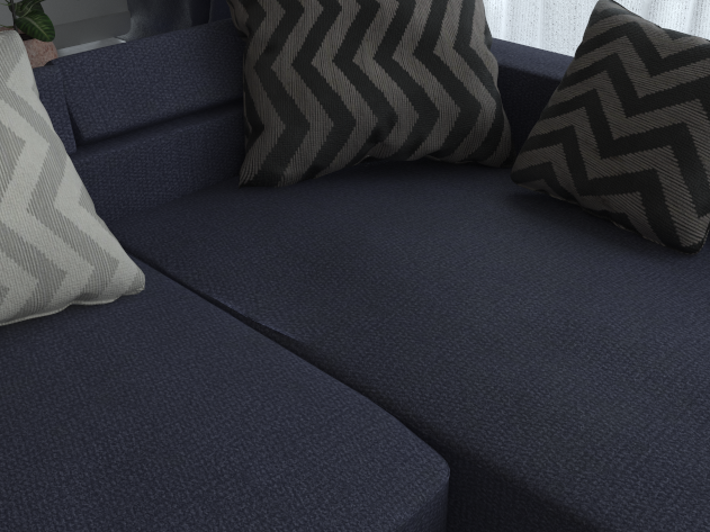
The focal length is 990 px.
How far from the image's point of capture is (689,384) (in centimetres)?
140

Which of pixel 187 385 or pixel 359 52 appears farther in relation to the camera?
pixel 359 52

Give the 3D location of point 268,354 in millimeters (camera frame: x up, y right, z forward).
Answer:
(-128, -128, 1483)

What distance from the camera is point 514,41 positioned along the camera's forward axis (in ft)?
9.28

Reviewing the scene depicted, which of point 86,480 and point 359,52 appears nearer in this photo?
point 86,480

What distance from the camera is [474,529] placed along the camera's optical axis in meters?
1.36

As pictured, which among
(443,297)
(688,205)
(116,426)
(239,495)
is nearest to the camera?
(239,495)

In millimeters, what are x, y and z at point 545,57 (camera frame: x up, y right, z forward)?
(445, 409, 2116)

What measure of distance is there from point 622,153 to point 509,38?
3.78ft

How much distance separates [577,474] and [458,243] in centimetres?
55

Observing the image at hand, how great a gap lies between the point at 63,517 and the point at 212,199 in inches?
34.5

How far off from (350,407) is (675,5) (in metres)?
1.61

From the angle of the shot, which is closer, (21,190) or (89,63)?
(21,190)

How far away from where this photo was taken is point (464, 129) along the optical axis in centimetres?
199

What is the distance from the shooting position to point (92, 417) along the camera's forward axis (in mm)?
1313

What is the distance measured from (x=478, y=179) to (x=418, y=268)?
0.45 metres

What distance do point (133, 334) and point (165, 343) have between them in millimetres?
54

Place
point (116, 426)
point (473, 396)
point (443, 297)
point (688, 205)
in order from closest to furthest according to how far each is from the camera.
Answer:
point (116, 426) → point (473, 396) → point (443, 297) → point (688, 205)

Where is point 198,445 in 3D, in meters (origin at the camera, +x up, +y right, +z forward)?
(-0.22, -0.20, 1.28)

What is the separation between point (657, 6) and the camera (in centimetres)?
247

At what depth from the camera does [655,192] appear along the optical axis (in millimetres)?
1725

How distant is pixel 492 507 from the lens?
4.32 feet

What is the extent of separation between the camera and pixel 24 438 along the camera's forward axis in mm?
1270
